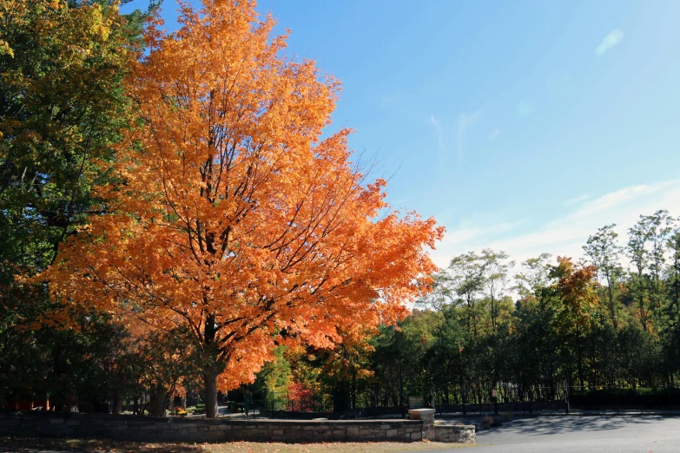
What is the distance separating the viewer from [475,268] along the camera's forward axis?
3984cm

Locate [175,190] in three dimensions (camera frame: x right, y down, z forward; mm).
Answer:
(-3266, -717, 9422)

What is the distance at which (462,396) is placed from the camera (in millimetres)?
30141

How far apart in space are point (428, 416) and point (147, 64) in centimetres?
1238

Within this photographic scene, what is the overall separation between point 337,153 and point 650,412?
24.9 meters

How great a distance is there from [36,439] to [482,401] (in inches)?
1240

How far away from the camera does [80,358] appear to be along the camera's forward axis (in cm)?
1095

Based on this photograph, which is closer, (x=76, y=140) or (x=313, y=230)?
(x=313, y=230)

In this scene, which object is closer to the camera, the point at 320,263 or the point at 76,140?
the point at 320,263

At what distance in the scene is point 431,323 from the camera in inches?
1489

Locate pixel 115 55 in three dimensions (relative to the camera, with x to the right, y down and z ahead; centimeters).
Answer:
(-633, -485, 1338)

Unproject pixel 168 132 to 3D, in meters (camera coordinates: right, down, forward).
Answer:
(-3.41, -1.87, 9.38)

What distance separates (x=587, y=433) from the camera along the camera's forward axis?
1786 centimetres

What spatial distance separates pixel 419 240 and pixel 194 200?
4.39m

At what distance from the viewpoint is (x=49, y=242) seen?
14.8 metres

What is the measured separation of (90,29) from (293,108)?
6954 mm

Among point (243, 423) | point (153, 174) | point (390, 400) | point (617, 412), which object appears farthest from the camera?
point (390, 400)

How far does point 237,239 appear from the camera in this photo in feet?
33.3

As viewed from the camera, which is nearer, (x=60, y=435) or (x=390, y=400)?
(x=60, y=435)

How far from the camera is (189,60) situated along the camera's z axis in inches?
383

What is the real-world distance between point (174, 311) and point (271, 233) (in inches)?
115

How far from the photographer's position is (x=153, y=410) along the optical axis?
50.0ft

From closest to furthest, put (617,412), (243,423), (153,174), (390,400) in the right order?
(153,174)
(243,423)
(617,412)
(390,400)
